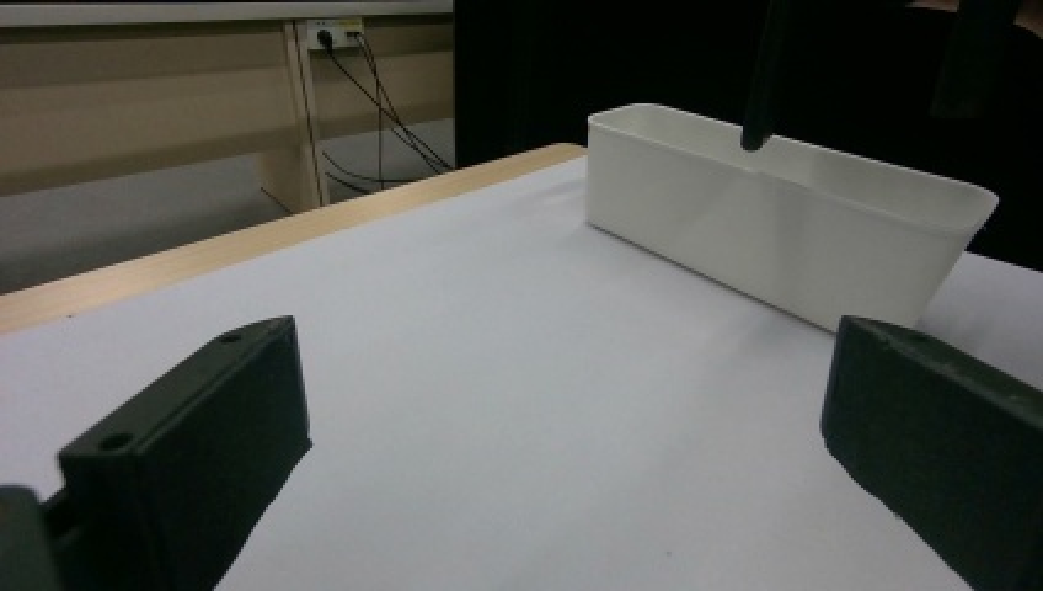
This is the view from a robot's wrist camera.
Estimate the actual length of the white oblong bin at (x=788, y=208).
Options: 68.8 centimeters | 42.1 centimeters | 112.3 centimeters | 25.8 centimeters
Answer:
25.8 centimeters
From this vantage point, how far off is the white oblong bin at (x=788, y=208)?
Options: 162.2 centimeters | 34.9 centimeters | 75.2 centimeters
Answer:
34.9 centimeters
